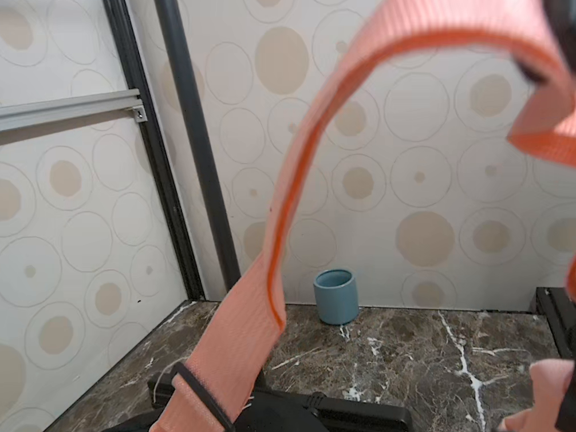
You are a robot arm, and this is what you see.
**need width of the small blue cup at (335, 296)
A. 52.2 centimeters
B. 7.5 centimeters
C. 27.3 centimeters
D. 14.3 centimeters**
B

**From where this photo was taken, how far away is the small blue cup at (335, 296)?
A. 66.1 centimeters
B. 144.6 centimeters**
A

